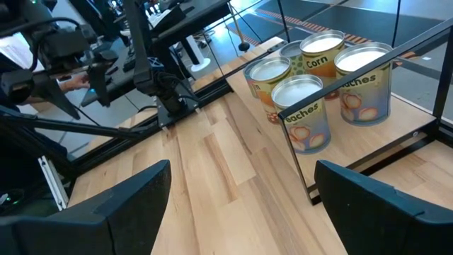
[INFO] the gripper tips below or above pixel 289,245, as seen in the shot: Above
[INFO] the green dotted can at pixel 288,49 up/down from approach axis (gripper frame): 1.7in up
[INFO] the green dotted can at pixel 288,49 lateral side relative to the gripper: Right
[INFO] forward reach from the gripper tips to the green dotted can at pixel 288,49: 15.3in
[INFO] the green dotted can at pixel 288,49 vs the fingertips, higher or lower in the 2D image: Higher
